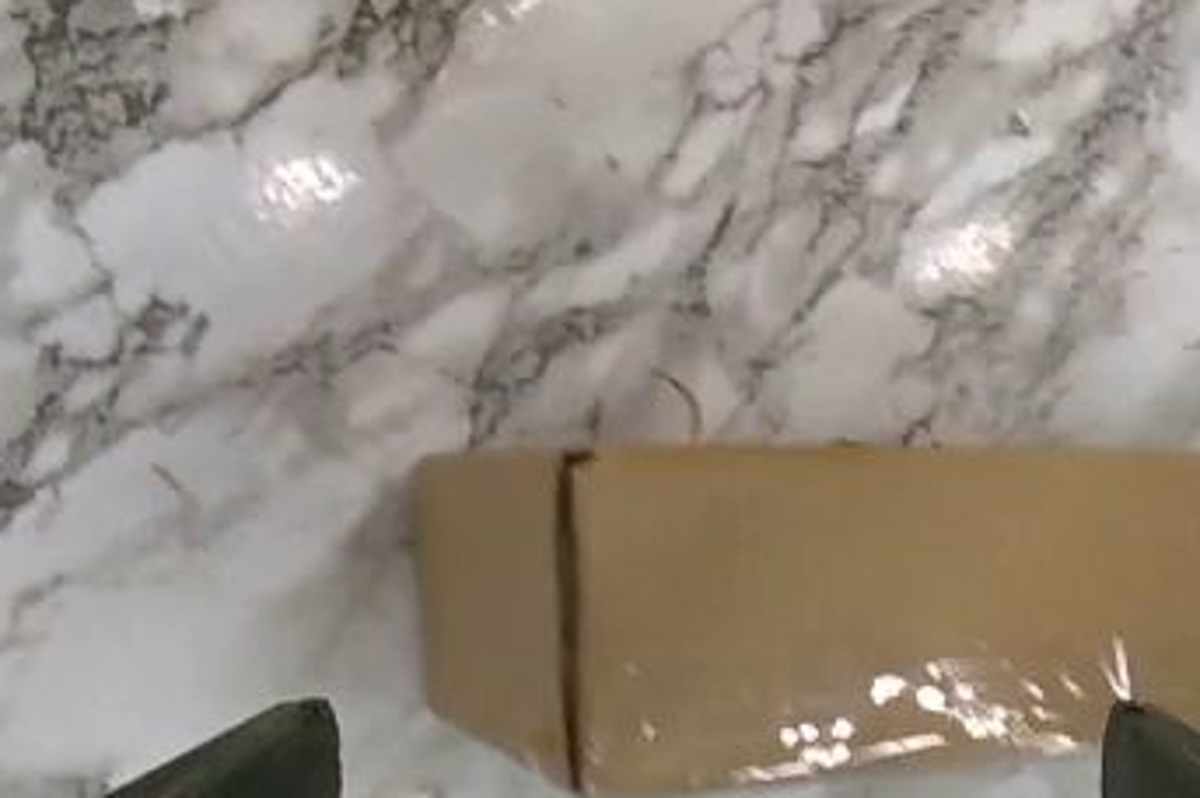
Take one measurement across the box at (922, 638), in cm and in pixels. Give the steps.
Actual size ≈ 5.0 cm
Edges: (918, 448), (925, 760)
Apparent size = √((925 - 918)² + (760 - 448)²) = 312 px
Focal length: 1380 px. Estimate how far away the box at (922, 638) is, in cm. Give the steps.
Depth = focal length × actual size / apparent size = 1380 × 5.0 / 312 = 22.1 cm
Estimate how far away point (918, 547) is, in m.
0.222
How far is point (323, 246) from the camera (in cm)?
26.6
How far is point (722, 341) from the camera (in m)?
0.306
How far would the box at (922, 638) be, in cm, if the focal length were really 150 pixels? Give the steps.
Depth = focal length × actual size / apparent size = 150 × 5.0 / 312 = 2.4 cm
